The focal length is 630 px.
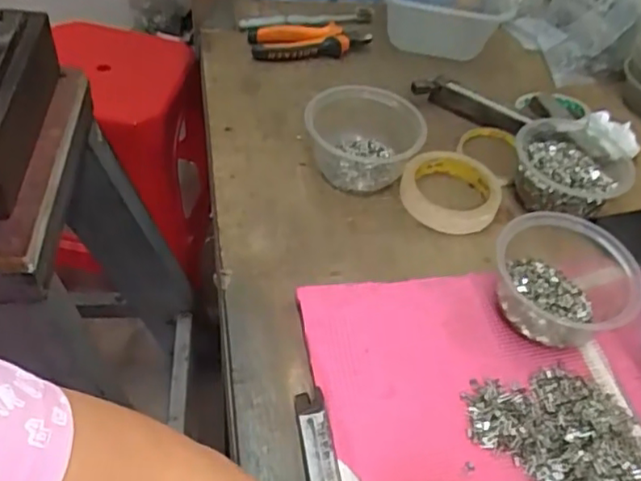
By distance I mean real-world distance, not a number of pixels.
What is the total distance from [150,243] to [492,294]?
0.586m

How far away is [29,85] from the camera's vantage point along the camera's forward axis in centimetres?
67.7

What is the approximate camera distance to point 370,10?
790 mm

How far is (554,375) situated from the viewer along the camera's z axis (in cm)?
47.5

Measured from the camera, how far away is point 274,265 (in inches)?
21.33

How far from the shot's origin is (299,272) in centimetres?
53.7

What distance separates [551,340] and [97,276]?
925mm

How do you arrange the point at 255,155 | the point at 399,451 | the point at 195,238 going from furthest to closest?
the point at 195,238 → the point at 255,155 → the point at 399,451

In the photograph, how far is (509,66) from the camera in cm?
81.0

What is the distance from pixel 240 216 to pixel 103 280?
0.720 m

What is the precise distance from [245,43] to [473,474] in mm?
562

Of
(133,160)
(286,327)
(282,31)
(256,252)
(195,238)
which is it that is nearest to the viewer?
(286,327)

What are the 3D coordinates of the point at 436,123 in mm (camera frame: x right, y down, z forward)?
(132, -133, 703)

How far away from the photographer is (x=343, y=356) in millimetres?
468

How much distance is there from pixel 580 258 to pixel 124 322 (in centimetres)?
84.8

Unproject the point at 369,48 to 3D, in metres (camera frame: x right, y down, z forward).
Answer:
(0.060, -0.235, 0.761)

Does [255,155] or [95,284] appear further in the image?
[95,284]

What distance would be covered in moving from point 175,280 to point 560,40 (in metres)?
0.702

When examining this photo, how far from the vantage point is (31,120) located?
0.657 meters

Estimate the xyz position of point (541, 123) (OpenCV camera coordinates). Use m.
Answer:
(0.222, -0.118, 0.615)

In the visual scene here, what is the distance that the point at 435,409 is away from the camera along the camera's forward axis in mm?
451
